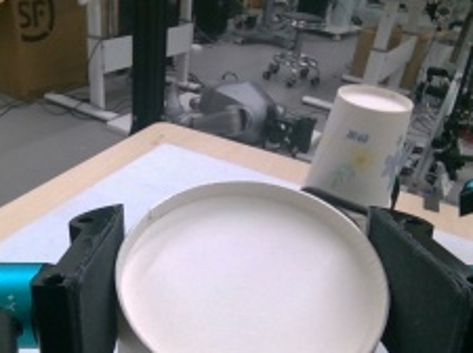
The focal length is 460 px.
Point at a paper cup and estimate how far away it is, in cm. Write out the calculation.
Pixel: (356, 160)
Edges: (345, 197), (384, 89)
Apparent size = √((384 - 345)² + (197 - 89)²) = 115 px
Real size ≈ 8.6 cm
Depth = focal length · real size / apparent size = 460 · 8.6 / 115 = 34.4 cm
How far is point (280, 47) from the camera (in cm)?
372.7
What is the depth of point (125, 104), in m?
2.436
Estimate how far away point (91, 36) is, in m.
2.117
